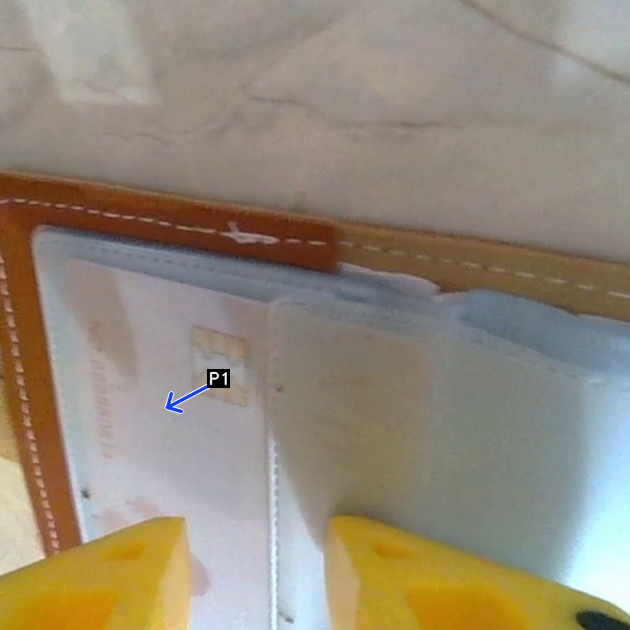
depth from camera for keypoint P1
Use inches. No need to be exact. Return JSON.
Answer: {"estimate_in": 4}
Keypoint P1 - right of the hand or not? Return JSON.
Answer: {"estimate": false}
